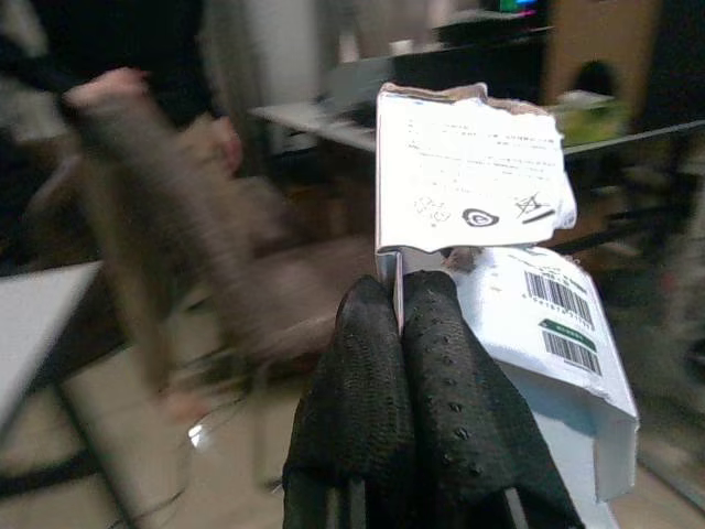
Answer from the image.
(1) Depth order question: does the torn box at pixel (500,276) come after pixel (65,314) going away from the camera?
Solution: nope
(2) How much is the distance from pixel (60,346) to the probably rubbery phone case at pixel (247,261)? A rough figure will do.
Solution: probably rubbery phone case not visible
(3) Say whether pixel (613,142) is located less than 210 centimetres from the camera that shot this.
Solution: yep
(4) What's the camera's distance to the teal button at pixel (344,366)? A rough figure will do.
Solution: not in this picture
